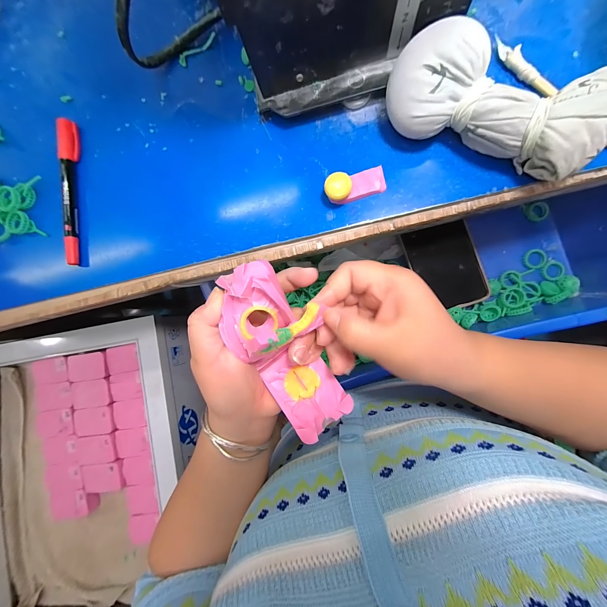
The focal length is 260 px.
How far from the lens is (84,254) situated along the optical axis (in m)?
0.249

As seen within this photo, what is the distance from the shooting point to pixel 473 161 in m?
0.196

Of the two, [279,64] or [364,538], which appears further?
[279,64]

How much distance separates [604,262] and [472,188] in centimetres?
20.2

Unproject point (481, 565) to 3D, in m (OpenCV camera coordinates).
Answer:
(0.088, 0.130, 0.126)

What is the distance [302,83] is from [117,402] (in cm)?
52.0

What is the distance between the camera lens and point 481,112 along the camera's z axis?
16.6 centimetres

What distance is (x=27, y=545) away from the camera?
0.472 m

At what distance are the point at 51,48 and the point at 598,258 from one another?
60.9cm

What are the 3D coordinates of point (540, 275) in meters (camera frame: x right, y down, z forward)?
(0.288, -0.034, 0.311)

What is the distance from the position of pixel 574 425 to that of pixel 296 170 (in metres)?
0.285

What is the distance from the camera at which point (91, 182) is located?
0.802 ft

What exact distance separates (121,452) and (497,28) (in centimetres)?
68.2

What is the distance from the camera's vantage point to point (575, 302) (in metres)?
0.298

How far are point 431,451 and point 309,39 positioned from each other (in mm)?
286

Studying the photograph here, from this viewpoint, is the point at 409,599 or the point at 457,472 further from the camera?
the point at 457,472

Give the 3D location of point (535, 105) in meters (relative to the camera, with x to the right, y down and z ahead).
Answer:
(0.141, -0.120, 0.155)

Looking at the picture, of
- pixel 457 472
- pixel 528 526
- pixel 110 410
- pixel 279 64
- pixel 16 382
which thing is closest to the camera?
pixel 528 526

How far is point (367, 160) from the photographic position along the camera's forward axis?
0.686 feet

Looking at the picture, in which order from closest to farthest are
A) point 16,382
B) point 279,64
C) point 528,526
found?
point 528,526
point 279,64
point 16,382

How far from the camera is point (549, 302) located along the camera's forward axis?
303 millimetres

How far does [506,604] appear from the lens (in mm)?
115

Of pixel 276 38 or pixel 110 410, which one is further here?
pixel 110 410
